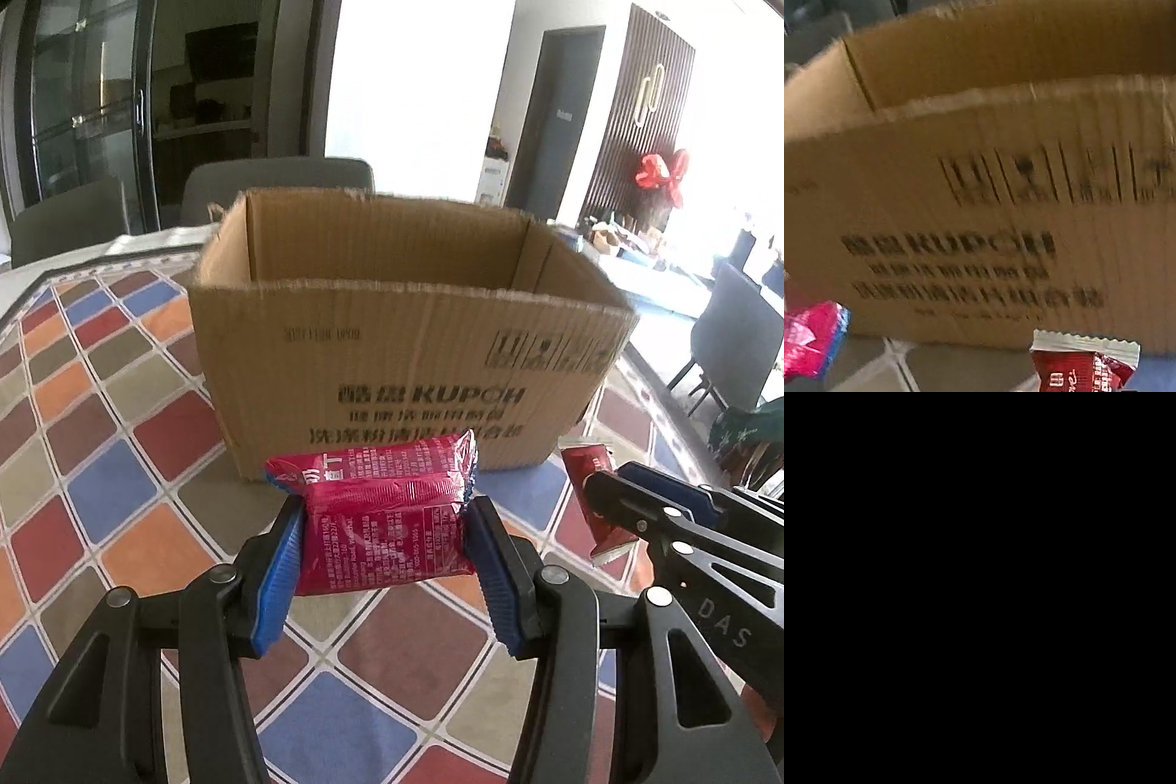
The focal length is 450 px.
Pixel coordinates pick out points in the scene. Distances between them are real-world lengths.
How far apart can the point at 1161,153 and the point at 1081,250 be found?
2.10 inches

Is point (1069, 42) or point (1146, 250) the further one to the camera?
point (1069, 42)

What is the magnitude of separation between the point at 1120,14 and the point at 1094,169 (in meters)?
0.14

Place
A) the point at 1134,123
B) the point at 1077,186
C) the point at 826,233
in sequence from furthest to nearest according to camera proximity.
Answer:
the point at 826,233, the point at 1077,186, the point at 1134,123

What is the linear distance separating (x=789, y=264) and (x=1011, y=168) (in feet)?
0.52

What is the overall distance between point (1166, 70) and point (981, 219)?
0.520 ft

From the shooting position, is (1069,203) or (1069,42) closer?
(1069,203)

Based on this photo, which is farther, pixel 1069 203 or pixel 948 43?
pixel 948 43

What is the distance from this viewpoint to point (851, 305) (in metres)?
0.25

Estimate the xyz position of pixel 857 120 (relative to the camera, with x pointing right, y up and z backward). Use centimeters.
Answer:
(-4.5, 2.8, -16.1)

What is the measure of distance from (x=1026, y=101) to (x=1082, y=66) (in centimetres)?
15.2

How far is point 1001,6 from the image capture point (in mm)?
261

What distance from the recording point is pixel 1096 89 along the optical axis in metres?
0.12

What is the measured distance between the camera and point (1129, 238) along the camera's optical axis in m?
0.16

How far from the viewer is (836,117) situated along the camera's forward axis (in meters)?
0.30

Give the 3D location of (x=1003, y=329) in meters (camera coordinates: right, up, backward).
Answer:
(0.011, -0.068, -0.225)

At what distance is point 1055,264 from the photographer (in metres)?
0.18

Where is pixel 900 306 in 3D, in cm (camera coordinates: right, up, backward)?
(-4.4, -5.8, -23.7)

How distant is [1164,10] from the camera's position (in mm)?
228

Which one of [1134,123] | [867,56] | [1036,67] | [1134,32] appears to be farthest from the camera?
[867,56]

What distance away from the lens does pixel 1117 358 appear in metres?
0.12

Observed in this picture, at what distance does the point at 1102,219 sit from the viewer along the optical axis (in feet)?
0.51

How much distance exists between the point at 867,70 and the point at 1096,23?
163mm
